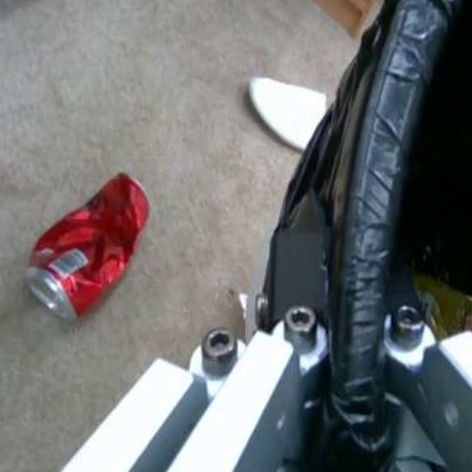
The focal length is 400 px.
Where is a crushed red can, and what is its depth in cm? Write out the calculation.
Pixel: (88, 244)
Edge pixels: (62, 218), (124, 273)
Size in pixels = sqrt((124 - 62)**2 + (273 - 218)**2) = 83 px
Physical size ~ 7.9 cm
Depth = focal length * physical size / size in pixels = 400 * 7.9 / 83 = 38.1 cm
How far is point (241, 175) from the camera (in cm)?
61.0
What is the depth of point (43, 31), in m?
0.54
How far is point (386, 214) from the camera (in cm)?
9.1
